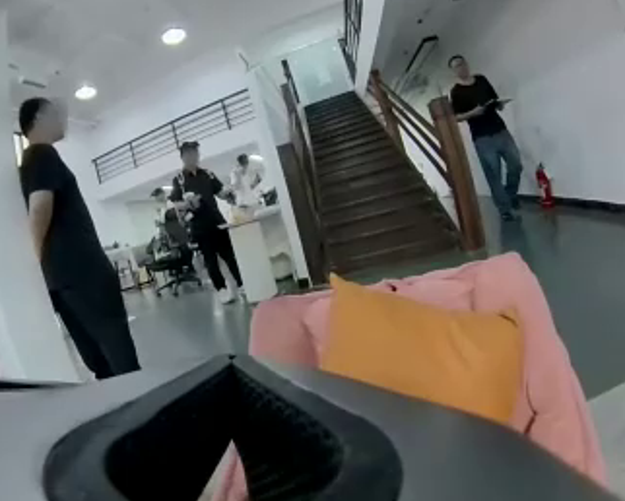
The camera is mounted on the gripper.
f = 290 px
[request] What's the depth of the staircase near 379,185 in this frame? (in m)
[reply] 3.43 m.
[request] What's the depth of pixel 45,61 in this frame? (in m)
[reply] 3.70 m.
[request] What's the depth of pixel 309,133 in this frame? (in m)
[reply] 4.85 m.
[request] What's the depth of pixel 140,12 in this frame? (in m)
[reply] 3.88 m.
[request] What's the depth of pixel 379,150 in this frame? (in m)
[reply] 3.90 m.
